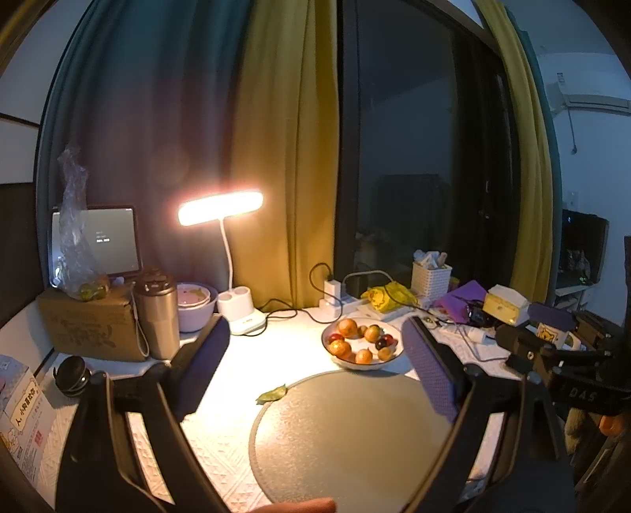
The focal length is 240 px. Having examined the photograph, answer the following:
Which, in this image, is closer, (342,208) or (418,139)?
(342,208)

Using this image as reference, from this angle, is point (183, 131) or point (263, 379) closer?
point (263, 379)

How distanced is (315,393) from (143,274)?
1.233 ft

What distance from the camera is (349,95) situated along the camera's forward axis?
616 millimetres

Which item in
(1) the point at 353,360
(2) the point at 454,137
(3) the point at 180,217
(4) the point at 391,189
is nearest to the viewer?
(3) the point at 180,217

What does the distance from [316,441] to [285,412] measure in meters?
0.071

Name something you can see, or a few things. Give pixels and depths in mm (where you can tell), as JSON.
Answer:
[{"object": "white bowl", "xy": [387, 358], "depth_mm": 428}, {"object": "dry leaf", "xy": [272, 393], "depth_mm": 346}, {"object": "round frosted glass plate", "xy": [346, 434]}, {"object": "cardboard box", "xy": [87, 324]}]

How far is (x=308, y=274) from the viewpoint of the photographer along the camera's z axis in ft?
2.125

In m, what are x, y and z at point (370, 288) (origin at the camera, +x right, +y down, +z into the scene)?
(0.161, 0.095, 0.663)

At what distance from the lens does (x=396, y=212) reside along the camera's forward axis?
0.817 metres

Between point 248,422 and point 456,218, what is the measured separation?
3.780 ft

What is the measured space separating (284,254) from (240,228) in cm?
12.6

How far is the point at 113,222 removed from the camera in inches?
16.38

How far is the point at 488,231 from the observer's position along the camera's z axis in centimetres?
96.0

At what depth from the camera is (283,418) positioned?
0.297m

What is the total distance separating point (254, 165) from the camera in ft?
1.626

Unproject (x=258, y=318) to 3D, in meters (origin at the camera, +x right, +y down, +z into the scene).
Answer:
(-0.134, 0.155, 0.566)

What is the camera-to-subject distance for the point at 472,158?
961 millimetres
